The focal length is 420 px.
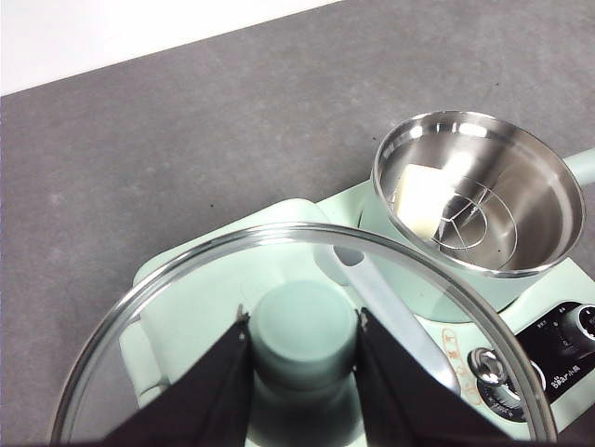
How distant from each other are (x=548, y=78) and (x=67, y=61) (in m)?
0.678

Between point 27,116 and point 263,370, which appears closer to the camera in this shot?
point 263,370

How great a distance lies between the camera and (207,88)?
0.573m

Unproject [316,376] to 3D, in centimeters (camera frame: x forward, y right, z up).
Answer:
(9.6, 0.3, -3.5)

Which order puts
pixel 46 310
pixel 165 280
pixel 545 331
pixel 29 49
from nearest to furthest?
pixel 165 280 → pixel 545 331 → pixel 46 310 → pixel 29 49

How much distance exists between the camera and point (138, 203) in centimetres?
45.9

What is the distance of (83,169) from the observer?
481mm

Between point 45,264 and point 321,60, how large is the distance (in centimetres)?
44.8

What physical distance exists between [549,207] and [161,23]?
0.531m

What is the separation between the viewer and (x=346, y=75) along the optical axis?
1.994 ft

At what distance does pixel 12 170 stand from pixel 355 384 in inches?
20.09

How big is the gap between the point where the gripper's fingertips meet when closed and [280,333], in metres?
0.025

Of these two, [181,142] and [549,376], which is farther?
[181,142]

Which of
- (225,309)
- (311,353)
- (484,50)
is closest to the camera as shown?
(311,353)

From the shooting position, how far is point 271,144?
20.56 inches

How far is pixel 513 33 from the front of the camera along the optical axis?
27.29 inches

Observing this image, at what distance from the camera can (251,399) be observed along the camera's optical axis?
10.5cm

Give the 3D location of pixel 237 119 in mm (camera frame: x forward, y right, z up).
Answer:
(543, -86, 134)

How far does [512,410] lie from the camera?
1.000 ft

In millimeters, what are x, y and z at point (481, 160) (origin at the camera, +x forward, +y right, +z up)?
(374, 156, 56)

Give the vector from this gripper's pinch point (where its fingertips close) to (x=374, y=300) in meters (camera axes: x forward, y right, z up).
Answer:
(0.154, 0.045, -0.020)

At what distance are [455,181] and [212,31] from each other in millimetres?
446

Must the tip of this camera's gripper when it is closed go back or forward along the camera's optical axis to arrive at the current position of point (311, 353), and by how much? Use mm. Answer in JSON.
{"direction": "back", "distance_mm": 28}

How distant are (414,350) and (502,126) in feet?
0.690

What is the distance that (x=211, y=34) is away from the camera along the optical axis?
640mm

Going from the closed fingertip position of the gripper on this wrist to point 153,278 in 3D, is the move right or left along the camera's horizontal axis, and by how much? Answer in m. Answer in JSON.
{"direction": "left", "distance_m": 0.060}

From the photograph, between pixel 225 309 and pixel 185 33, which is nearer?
pixel 225 309
